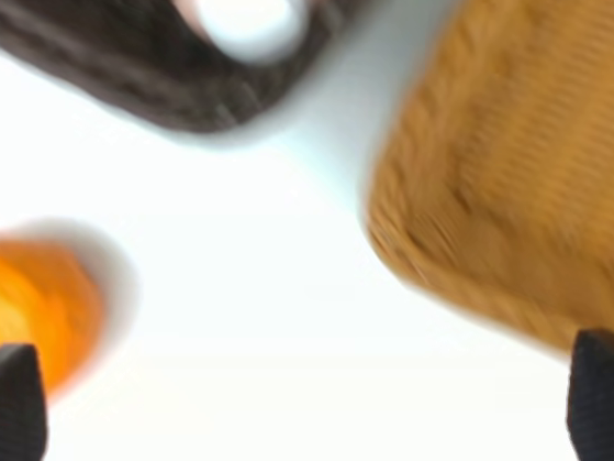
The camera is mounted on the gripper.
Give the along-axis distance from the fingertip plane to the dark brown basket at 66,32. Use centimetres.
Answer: 10.2 cm
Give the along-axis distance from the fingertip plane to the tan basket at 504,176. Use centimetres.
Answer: 16.3 cm
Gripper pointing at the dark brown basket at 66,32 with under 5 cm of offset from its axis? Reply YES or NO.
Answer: NO
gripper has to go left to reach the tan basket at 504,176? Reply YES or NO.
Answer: NO
